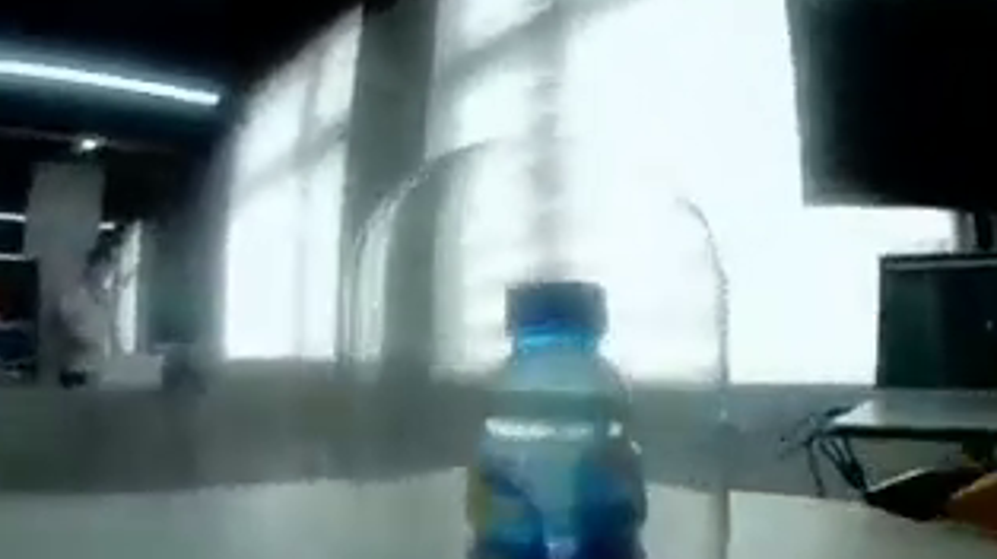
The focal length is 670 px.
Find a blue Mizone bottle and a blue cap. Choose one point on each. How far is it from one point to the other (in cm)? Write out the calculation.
Blue Mizone bottle: at (557, 484), depth: about 23.2 cm
Blue cap: at (541, 303), depth: about 24.9 cm
Offset in the image plane: about 6.5 cm
Depth offset = 24.9 - 23.2 = 1.7 cm
Straight-line distance = sqrt(offset in the image plane^2 + depth offset^2) = sqrt(6.5^2 + 1.7^2) = 6.7 cm
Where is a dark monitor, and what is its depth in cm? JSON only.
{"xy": [957, 103], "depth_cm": 87.0}
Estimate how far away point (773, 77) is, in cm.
150.1
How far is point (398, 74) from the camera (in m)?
2.584
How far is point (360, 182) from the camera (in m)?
2.710
